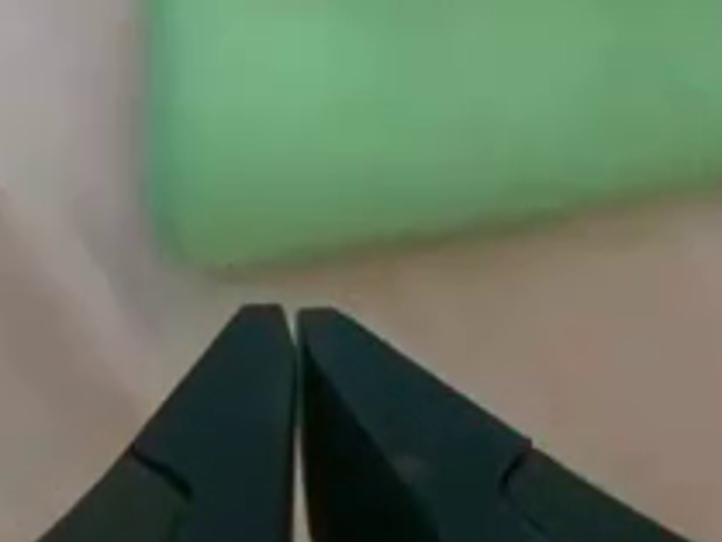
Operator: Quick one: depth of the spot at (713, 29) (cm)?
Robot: In this image, the depth of the spot at (713, 29) is roughly 20.5 cm.
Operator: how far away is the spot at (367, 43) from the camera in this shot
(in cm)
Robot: The camera is separated from the spot at (367, 43) by 21.6 cm.
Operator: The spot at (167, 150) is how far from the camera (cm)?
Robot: The distance between the lens and the spot at (167, 150) is 21.8 cm.
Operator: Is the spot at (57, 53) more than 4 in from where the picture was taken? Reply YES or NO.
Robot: YES
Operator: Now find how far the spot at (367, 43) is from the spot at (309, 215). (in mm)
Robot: distance from the spot at (309, 215) to the spot at (367, 43) is roughly 36 mm
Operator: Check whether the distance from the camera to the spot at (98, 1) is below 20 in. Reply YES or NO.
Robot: YES
